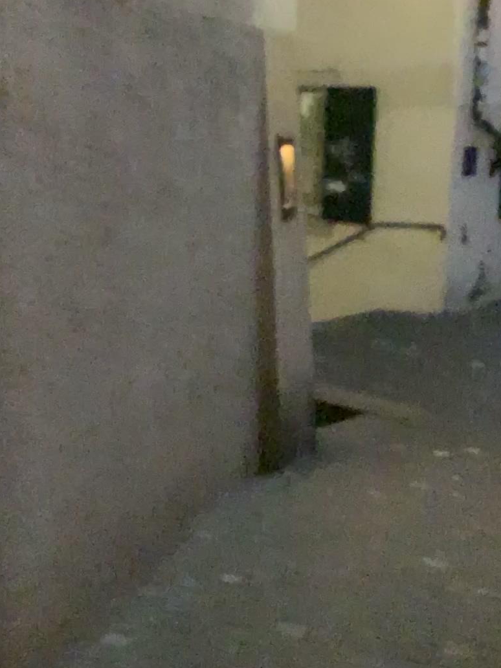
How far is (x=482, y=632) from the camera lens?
11.2ft

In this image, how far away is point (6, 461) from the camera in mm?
2584

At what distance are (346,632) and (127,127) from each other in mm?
1741

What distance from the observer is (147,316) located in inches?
143

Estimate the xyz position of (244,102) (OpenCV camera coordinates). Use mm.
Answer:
(-28, -1070, 4751)

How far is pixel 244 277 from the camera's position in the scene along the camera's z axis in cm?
495

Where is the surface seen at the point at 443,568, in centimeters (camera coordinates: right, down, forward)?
(72, 88, 397)

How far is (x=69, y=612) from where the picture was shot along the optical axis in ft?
10.1

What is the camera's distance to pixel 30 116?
2.57 m

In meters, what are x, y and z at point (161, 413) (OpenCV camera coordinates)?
(-0.33, 0.30, 3.90)

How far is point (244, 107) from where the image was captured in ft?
15.6

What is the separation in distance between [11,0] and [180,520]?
243 centimetres

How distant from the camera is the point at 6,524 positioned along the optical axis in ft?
8.55

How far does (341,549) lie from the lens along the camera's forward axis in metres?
4.11
